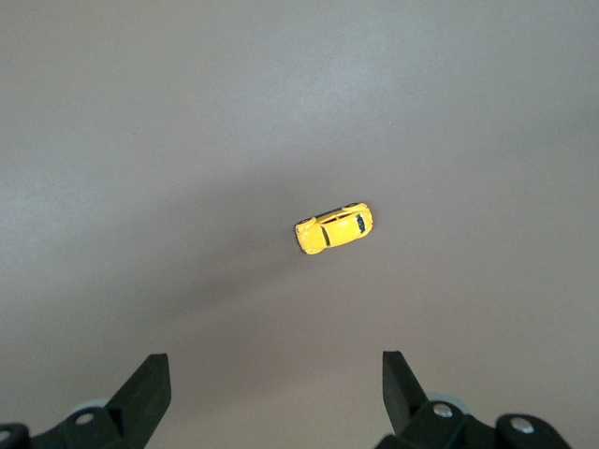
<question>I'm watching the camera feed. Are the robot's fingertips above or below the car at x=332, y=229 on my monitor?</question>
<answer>below</answer>
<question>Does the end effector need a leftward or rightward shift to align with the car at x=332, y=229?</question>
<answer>right</answer>
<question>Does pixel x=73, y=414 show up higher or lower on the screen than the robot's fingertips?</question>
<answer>lower</answer>
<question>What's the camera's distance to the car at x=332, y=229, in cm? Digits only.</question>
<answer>48.4</answer>
